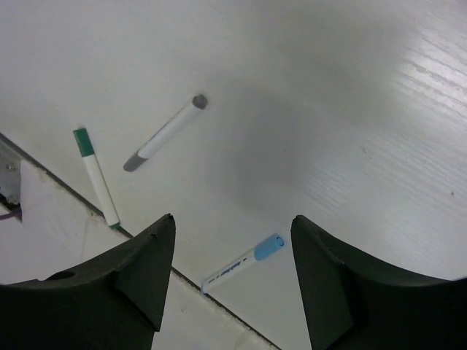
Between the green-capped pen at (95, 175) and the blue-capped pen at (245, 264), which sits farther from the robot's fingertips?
green-capped pen
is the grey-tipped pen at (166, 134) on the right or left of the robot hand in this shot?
left
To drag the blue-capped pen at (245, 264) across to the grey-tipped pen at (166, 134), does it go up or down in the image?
up
